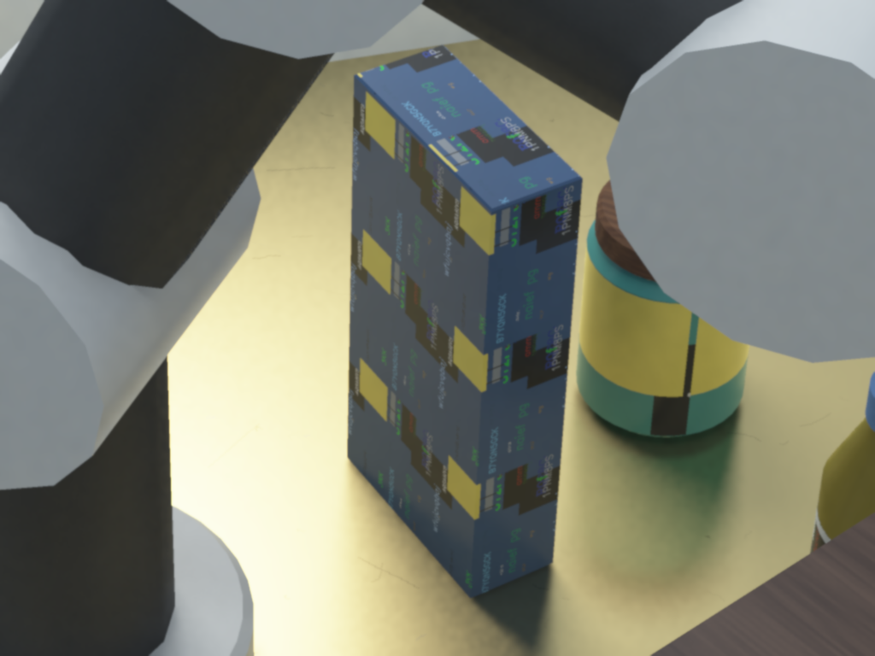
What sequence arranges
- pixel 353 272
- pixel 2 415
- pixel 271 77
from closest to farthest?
pixel 271 77 < pixel 2 415 < pixel 353 272

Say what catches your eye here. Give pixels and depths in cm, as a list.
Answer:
- box [459,315]: 114.0 cm

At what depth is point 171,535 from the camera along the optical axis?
3.708 ft

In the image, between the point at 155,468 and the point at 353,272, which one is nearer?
the point at 155,468

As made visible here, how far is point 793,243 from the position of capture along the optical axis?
0.875m

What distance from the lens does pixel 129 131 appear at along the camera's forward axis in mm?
943

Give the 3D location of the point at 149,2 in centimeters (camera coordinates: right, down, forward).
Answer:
(-8.1, -9.1, 91.1)

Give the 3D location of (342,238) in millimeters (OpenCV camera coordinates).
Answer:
(-40, -38, 1373)

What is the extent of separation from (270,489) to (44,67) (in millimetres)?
334

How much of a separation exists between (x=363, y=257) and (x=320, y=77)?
282mm

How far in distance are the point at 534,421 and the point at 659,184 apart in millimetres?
300

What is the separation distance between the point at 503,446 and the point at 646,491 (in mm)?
109

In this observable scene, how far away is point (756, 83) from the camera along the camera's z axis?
848 millimetres

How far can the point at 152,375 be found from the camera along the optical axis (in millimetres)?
1060

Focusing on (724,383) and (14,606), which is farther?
(724,383)

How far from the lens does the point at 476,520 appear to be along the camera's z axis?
1186mm

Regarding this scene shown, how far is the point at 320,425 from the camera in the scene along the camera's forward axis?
1283 mm

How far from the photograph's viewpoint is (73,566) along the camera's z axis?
108.6 cm
